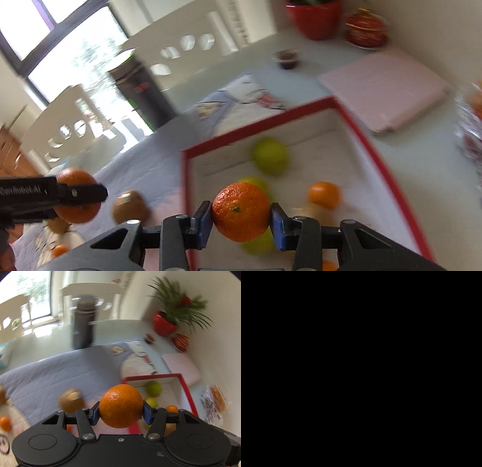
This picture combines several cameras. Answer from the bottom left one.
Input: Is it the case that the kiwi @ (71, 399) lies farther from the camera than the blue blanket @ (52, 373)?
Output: nope
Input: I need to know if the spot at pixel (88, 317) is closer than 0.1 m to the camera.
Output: nope
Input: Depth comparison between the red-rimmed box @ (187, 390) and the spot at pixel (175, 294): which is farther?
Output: the spot at pixel (175, 294)
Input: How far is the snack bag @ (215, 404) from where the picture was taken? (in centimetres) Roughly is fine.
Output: 36 cm
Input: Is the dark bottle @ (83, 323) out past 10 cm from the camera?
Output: yep
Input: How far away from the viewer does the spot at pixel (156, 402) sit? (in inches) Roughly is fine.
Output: 11 in
